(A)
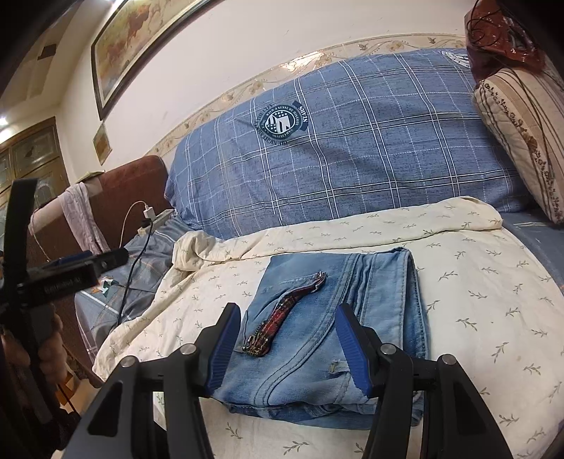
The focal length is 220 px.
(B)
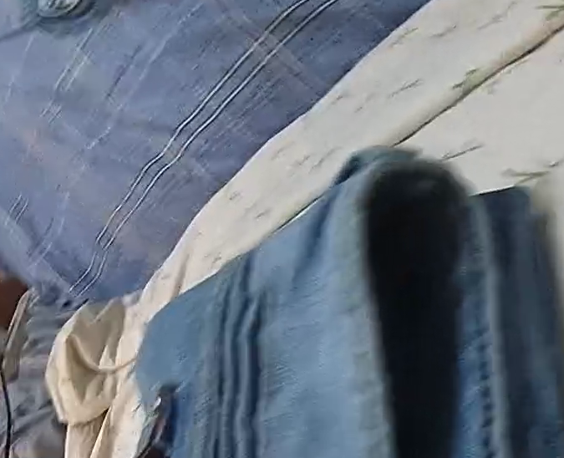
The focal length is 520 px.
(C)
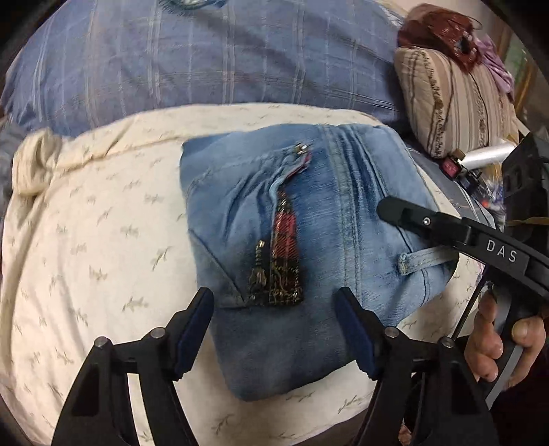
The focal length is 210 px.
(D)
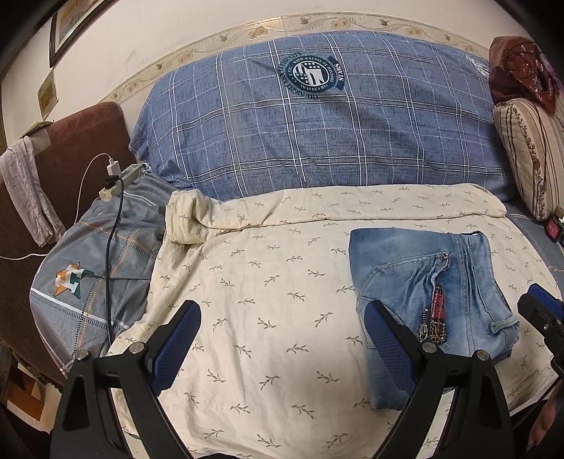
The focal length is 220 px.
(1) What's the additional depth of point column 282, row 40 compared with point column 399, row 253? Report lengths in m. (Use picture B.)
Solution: 0.275 m.
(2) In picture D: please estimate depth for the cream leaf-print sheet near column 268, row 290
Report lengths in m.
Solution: 0.308 m.
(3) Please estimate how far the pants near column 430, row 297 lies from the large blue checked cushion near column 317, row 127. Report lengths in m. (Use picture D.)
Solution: 0.414 m.
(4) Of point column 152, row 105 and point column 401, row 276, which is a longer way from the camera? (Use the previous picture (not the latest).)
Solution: Point column 152, row 105.
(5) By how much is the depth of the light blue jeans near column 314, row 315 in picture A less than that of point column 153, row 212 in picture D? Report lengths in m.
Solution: 0.229 m.
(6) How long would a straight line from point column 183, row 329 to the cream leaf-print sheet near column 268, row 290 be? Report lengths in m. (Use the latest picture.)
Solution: 0.226 m.
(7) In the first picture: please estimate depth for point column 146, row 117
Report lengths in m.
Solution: 0.933 m.
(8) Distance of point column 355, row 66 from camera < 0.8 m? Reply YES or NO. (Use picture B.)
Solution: YES.
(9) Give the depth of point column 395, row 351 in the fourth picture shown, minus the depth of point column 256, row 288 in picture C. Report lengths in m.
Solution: -0.056 m.
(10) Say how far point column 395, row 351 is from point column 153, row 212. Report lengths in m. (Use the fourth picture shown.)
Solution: 0.507 m.
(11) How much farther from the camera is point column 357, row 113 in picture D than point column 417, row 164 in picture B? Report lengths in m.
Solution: 0.283 m.
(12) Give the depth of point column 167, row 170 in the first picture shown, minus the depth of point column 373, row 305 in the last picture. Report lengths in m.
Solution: 0.972 m.
